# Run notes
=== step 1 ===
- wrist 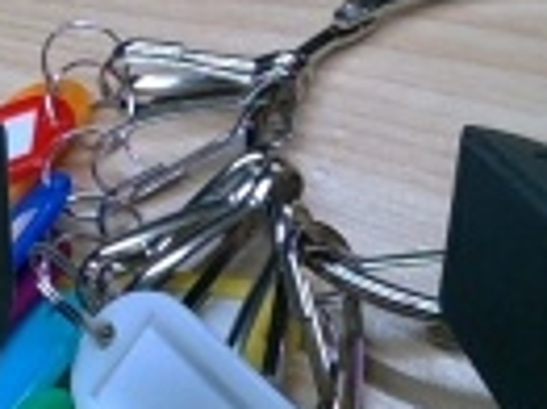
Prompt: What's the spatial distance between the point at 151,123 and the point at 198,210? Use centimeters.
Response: 3.7

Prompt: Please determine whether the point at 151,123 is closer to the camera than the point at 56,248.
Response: no

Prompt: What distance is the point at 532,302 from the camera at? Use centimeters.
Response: 8.8

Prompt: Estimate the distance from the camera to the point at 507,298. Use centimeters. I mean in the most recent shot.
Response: 9.3

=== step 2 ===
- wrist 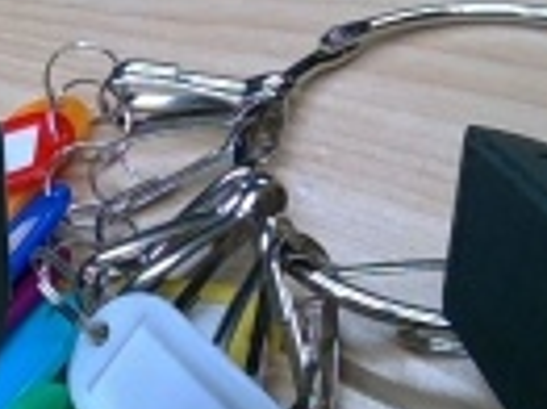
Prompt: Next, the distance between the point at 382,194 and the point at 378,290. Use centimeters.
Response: 2.2

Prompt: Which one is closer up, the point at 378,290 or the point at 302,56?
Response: point at 378,290

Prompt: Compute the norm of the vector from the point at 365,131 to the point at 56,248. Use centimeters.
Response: 6.5

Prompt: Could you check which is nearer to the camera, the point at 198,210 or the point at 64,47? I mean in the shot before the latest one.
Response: point at 198,210

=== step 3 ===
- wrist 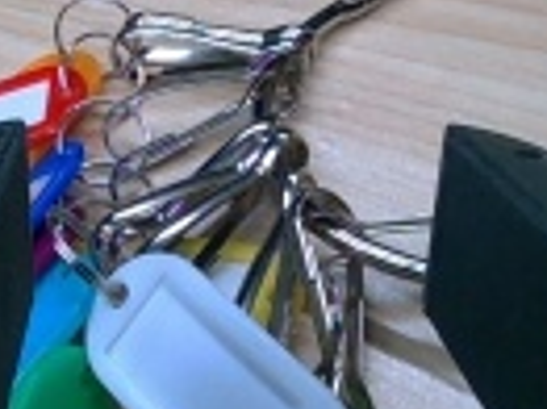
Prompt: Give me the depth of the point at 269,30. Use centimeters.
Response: 17.7

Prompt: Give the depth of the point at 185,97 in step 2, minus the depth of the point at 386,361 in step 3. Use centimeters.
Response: 4.2

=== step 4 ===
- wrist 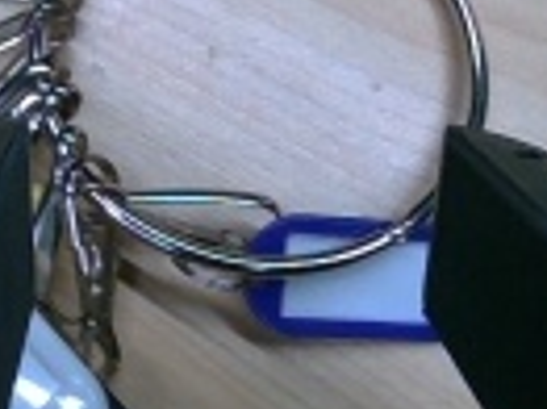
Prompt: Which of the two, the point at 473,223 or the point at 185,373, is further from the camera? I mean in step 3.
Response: point at 185,373

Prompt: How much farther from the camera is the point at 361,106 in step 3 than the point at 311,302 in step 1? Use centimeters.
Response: 4.1

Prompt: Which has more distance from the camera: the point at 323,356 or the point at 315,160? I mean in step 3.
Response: point at 315,160

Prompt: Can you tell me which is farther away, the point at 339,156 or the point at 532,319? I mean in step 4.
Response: point at 339,156

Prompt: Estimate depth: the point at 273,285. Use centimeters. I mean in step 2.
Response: 14.4

